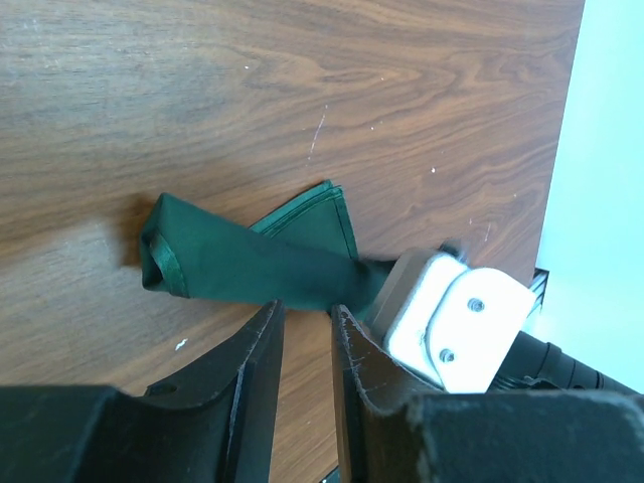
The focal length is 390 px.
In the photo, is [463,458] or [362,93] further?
[362,93]

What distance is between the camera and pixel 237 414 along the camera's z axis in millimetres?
76

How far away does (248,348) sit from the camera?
96mm

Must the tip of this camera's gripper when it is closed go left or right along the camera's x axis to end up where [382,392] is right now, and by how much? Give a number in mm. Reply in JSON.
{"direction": "right", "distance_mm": 18}

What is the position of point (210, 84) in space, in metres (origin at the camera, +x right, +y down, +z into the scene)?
(-0.063, -0.086, 0.210)

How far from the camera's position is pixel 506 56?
43.0cm

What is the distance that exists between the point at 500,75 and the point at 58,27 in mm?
419

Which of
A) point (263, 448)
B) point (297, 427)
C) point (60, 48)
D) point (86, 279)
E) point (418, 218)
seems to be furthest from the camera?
point (418, 218)

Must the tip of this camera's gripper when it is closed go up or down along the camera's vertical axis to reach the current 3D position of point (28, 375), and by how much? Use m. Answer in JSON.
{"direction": "down", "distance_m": 0.038}

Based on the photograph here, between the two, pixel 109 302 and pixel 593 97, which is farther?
pixel 593 97

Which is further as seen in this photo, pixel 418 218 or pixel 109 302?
pixel 418 218

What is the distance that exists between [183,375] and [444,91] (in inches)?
14.14

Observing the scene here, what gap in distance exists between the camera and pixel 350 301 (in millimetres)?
312

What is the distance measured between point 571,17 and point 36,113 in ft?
2.09

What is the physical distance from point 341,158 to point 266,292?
0.12 meters

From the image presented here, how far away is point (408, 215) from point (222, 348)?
30.2cm

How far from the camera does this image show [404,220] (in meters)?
0.37

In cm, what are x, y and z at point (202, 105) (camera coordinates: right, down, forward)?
(-6.8, -7.5, 21.0)

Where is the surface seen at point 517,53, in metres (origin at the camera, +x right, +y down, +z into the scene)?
(0.219, -0.221, 0.449)

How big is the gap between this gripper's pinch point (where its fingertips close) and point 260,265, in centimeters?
9.5

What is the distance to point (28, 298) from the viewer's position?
0.18m

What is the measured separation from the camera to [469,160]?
0.43 metres

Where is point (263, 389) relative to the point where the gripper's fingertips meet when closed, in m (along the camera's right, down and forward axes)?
(-0.009, 0.014, -0.044)

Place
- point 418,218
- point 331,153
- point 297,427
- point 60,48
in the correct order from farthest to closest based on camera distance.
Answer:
point 418,218, point 297,427, point 331,153, point 60,48

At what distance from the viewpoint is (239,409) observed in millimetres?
77

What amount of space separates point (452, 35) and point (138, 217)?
0.31 m

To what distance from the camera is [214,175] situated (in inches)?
8.87
